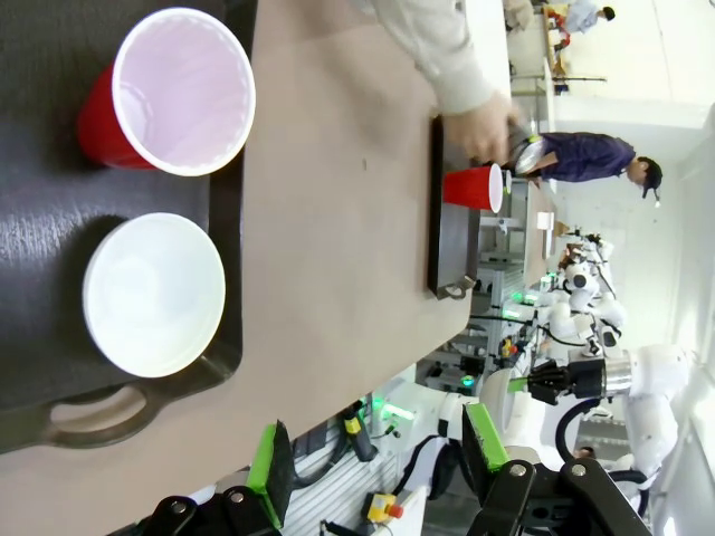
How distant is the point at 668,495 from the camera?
260.9 centimetres

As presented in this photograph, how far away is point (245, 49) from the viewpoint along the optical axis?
32.4cm

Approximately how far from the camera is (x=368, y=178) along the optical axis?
22.48 inches

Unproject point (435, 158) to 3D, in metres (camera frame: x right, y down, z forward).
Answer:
(0.153, -0.229, 0.769)

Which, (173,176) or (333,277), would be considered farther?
(333,277)

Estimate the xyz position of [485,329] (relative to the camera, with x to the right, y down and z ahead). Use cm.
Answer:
(77.8, 33.9, 236.6)

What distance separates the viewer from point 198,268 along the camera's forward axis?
0.294m

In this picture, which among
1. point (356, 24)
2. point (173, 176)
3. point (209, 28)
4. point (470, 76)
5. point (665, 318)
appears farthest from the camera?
point (665, 318)

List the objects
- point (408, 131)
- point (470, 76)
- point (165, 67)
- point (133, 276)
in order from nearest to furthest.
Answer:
point (165, 67) → point (133, 276) → point (470, 76) → point (408, 131)

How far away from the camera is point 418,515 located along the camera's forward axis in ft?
3.732

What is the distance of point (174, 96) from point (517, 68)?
4284mm

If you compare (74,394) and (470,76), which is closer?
(74,394)

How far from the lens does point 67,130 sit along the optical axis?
219mm

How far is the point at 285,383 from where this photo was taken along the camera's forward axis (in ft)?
1.495

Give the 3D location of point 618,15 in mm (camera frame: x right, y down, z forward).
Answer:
(2749, -2730, 2986)

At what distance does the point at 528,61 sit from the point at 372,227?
4.008 metres

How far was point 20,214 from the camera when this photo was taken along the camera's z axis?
19.9 cm

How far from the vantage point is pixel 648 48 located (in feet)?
9.444

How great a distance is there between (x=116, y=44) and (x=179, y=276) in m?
0.194

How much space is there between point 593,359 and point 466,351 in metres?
2.165

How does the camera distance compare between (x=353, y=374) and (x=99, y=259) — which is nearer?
(x=99, y=259)

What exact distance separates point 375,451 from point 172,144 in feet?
2.723

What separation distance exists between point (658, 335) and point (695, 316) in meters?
0.572
